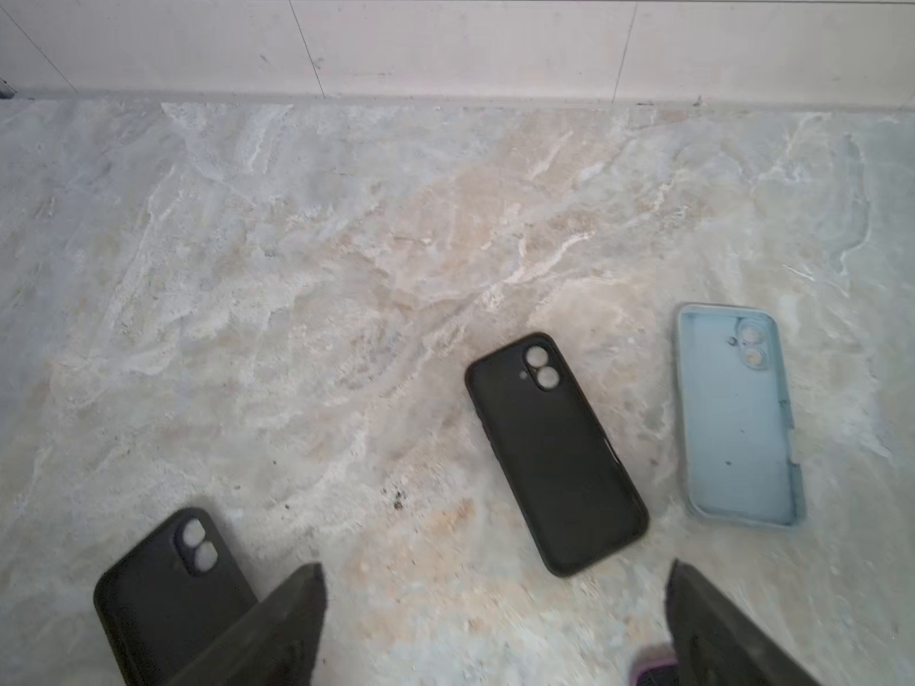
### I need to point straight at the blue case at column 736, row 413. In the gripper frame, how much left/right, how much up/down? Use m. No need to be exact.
right by 0.18 / down by 0.07

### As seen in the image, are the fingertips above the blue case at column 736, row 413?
no

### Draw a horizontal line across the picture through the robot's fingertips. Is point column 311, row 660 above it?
no

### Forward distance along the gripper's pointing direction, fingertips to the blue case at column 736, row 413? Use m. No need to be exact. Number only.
0.17

